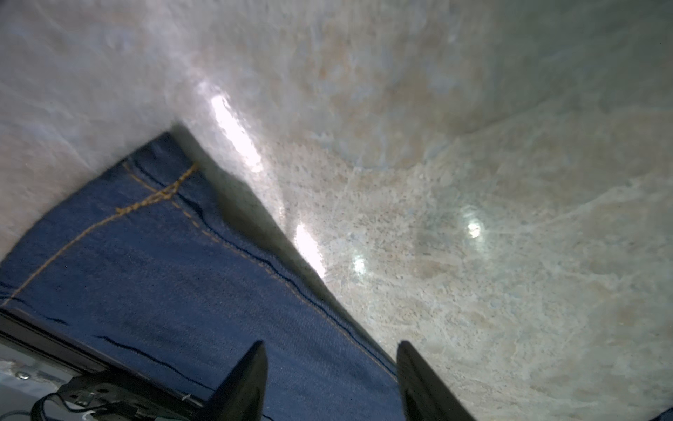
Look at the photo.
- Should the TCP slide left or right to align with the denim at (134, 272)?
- Left.
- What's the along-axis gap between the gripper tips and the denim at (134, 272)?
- 3.3 centimetres.
